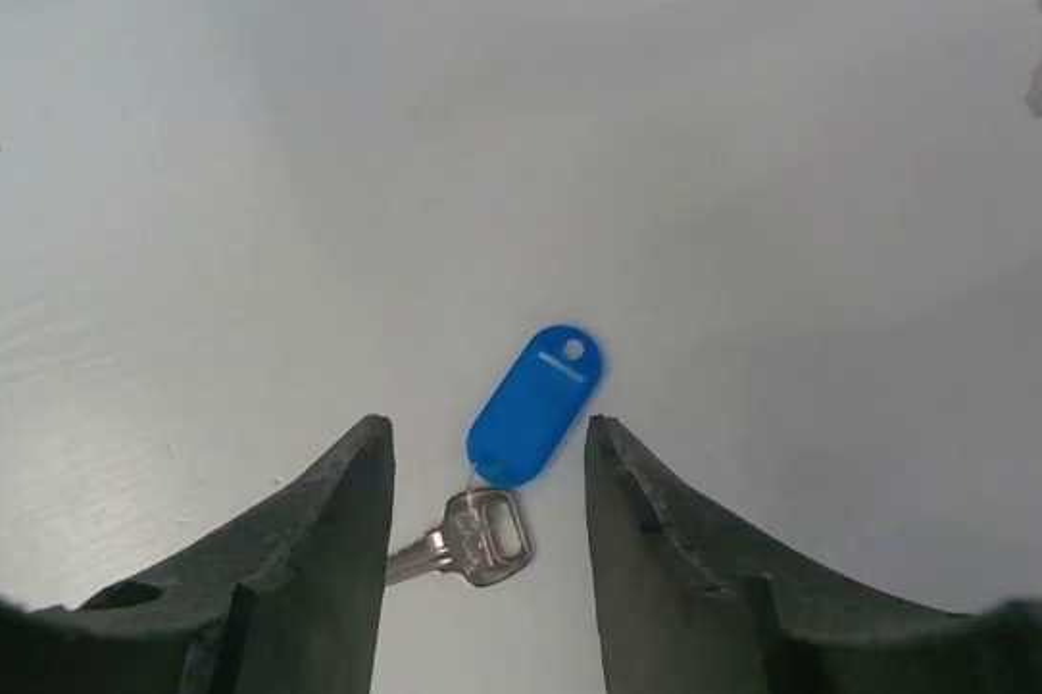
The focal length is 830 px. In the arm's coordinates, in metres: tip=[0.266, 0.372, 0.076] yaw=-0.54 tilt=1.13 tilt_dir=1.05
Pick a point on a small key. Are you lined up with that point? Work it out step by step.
Small key: pixel (458, 548)
Spot straight below the gripper: (500, 466)
Error right in the image ~ -0.011 m
Error up in the image ~ -0.022 m
Image right, in the arm's axes = (cos(yaw), sin(yaw)) = (cos(-0.54), sin(-0.54)) = (0.858, -0.514)
Image up, in the arm's axes = (-sin(yaw), cos(yaw)) = (0.514, 0.858)
Move = error right * image right + error up * image up = -0.011 * (0.858, -0.514) + (-0.022) * (0.514, 0.858) = (-0.021, -0.013) m
New position = tip + move = (0.266, 0.372) + (-0.021, -0.013) = (0.245, 0.359) m
Length of the move = sqrt((-0.021)**2 + (-0.013)**2) = 0.025 m
Lined up (within 0.02 m)? 0.025 >= 0.02, so no
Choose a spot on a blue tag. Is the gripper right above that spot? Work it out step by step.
Blue tag: pixel (543, 393)
Spot straight below the gripper: (500, 466)
Error right in the image ~ 0.011 m
Error up in the image ~ 0.020 m
Image right, in the arm's axes = (cos(yaw), sin(yaw)) = (cos(-0.54), sin(-0.54)) = (0.858, -0.514)
Image up, in the arm's axes = (-sin(yaw), cos(yaw)) = (0.514, 0.858)
Move = error right * image right + error up * image up = 0.011 * (0.858, -0.514) + 0.020 * (0.514, 0.858) = (0.020, 0.012) m
New position = tip + move = (0.266, 0.372) + (0.020, 0.012) = (0.286, 0.384) m
Length of the move = sqrt(0.020**2 + 0.012**2) = 0.023 m
Lined up (within 0.02 m)? 0.023 >= 0.02, so no
